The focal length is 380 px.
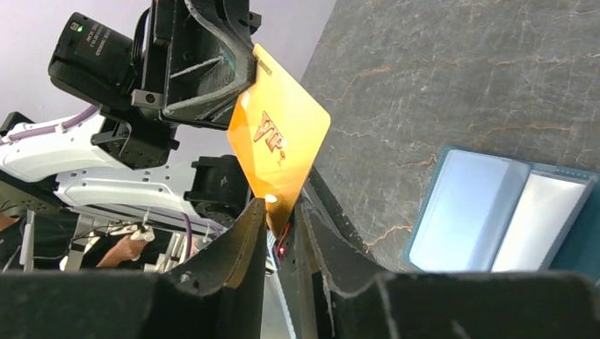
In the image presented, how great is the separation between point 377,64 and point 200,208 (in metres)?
0.287

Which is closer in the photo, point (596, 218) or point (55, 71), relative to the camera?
point (596, 218)

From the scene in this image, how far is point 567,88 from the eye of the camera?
0.247 metres

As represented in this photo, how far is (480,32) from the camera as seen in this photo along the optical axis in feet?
1.084

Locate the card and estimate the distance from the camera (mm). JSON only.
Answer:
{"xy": [278, 147], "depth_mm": 157}

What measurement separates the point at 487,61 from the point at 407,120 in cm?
9.6

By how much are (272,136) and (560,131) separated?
19.3cm

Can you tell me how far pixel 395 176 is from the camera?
0.377 m

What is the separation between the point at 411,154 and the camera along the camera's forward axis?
366mm

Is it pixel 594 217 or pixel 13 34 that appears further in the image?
pixel 13 34

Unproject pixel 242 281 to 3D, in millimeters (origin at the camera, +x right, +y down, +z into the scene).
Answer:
(-11, 21, 70)

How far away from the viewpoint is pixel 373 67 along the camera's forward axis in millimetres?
482

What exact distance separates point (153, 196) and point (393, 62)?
33.5 cm

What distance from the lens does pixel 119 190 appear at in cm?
46.5

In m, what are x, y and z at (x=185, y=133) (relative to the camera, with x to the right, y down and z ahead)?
(-0.242, -0.075, 0.792)

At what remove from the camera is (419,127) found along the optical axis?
367 millimetres

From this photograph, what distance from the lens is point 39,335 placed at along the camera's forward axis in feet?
0.097

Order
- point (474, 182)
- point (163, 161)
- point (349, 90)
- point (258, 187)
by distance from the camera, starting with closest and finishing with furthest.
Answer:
point (258, 187)
point (474, 182)
point (163, 161)
point (349, 90)
